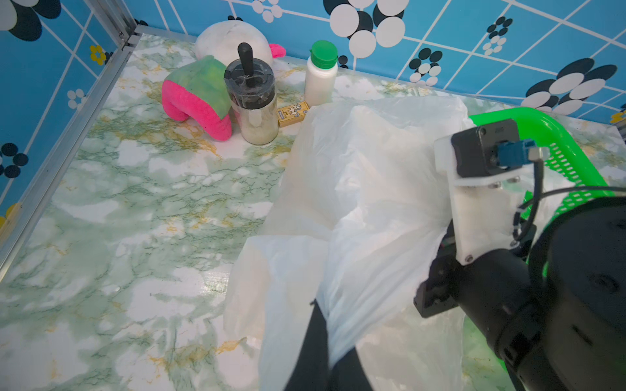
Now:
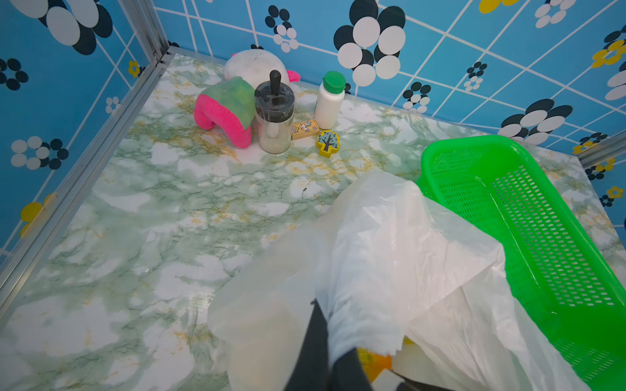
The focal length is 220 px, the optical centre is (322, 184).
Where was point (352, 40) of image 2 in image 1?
[346, 1]
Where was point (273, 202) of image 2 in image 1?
[259, 202]
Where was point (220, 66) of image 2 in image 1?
[193, 44]
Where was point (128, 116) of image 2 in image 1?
[92, 111]
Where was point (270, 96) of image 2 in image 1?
[243, 78]
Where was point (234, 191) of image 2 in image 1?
[214, 192]
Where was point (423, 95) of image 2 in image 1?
[432, 64]
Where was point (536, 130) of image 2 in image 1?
[568, 97]
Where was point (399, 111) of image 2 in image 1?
[405, 85]
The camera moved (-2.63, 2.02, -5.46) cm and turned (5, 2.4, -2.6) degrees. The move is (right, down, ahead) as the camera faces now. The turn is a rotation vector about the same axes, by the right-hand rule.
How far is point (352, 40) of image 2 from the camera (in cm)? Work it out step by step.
Match in image 1: (346, 1)
Lens distortion: small, but non-square pixels can throw off triangulation
Depth by eye ≈ 47.3 cm
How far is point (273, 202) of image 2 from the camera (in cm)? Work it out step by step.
Match in image 1: (259, 202)
Lens distortion: small
Without the rotation = (259, 202) rotated by (-5, -2.4, 2.6) degrees = (247, 219)
Disparity in x = 247 - 273 = -26 px
Pixels from centre = 247 - 322 = -75 px
Depth = (focal length × move right - pixels from centre × move ahead) / disparity = (220 × (-2.63) - (-75) × (-5.46)) / (-26) = (-578.6 - 409.5) / (-26) = -988.1 / (-26) = 38.0 cm
